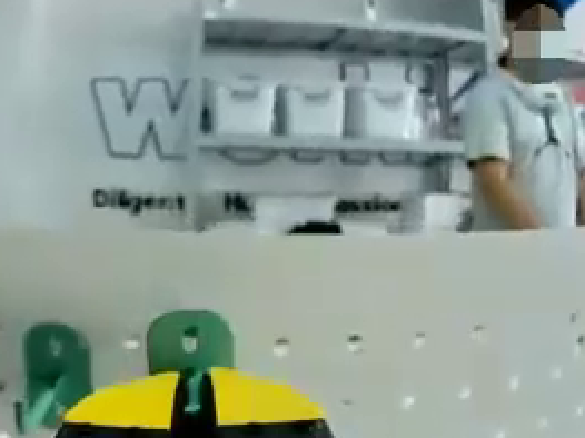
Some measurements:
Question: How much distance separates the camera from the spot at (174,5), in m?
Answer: 2.44 m.

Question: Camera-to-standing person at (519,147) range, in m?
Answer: Looks like 1.25 m.

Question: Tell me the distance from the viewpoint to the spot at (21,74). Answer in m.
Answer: It's about 2.13 m away.

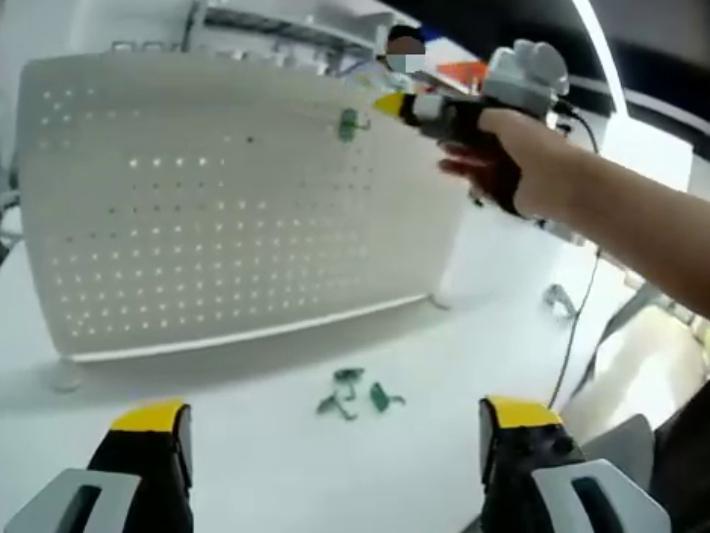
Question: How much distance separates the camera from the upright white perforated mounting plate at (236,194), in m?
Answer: 0.35 m.

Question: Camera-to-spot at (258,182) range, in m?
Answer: Looks like 0.36 m.

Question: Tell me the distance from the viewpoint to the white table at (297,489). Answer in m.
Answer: It's about 0.26 m away.

